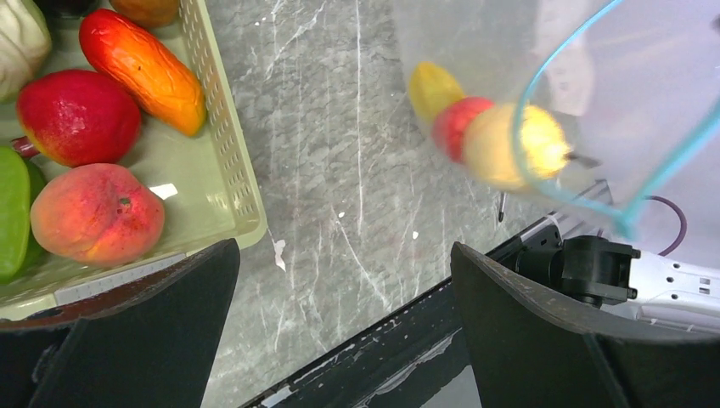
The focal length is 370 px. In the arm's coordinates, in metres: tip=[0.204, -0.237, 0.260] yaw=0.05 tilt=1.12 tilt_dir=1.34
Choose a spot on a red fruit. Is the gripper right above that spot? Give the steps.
Red fruit: pixel (78, 112)
Where the gripper would land: (228, 256)
Offset right in the image ≈ -0.121 m
Offset up in the image ≈ 0.097 m
Image right, in the arm's axes = (cos(yaw), sin(yaw)) = (cos(0.05), sin(0.05)) = (0.999, 0.050)
Image up, in the arm's axes = (-sin(yaw), cos(yaw)) = (-0.050, 0.999)
Move = offset right · image right + offset up · image up = -0.121 · (0.999, 0.050) + 0.097 · (-0.050, 0.999) = (-0.126, 0.091) m
New position = tip + move = (0.204, -0.237) + (-0.126, 0.091) = (0.078, -0.146) m
Distance to move = √((-0.126)² + 0.091²) = 0.155 m
Lined up (within 0.02 m)? 0.155 ≥ 0.02, so no
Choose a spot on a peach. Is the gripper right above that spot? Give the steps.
Peach: pixel (96, 212)
Where the gripper would land: (228, 256)
Offset right in the image ≈ -0.103 m
Offset up in the image ≈ 0.028 m
Image right, in the arm's axes = (cos(yaw), sin(yaw)) = (cos(0.05), sin(0.05)) = (0.999, 0.050)
Image up, in the arm's axes = (-sin(yaw), cos(yaw)) = (-0.050, 0.999)
Move = offset right · image right + offset up · image up = -0.103 · (0.999, 0.050) + 0.028 · (-0.050, 0.999) = (-0.104, 0.023) m
New position = tip + move = (0.204, -0.237) + (-0.104, 0.023) = (0.100, -0.214) m
Distance to move = √((-0.104)² + 0.023²) = 0.107 m
Lined up (within 0.02 m)? 0.107 ≥ 0.02, so no
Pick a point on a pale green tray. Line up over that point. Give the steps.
Pale green tray: pixel (196, 170)
Where the gripper would land: (228, 256)
Offset right in the image ≈ -0.035 m
Offset up in the image ≈ 0.082 m
Image right, in the arm's axes = (cos(yaw), sin(yaw)) = (cos(0.05), sin(0.05)) = (0.999, 0.050)
Image up, in the arm's axes = (-sin(yaw), cos(yaw)) = (-0.050, 0.999)
Move = offset right · image right + offset up · image up = -0.035 · (0.999, 0.050) + 0.082 · (-0.050, 0.999) = (-0.039, 0.080) m
New position = tip + move = (0.204, -0.237) + (-0.039, 0.080) = (0.165, -0.157) m
Distance to move = √((-0.039)² + 0.080²) = 0.089 m
Lined up before moving (within 0.02 m)? 0.089 ≥ 0.02, so no
